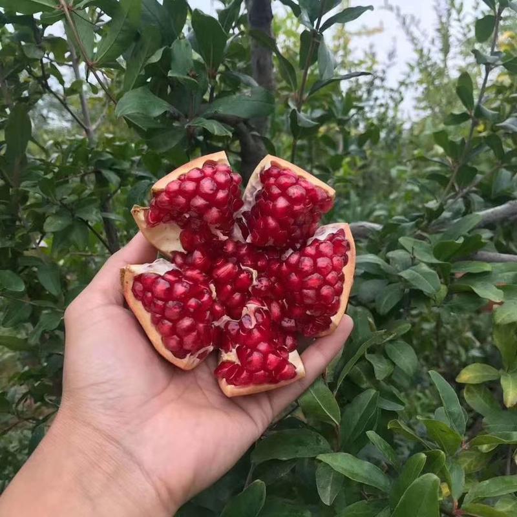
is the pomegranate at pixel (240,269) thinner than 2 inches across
Nope
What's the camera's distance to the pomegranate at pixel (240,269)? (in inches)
About 15 inches
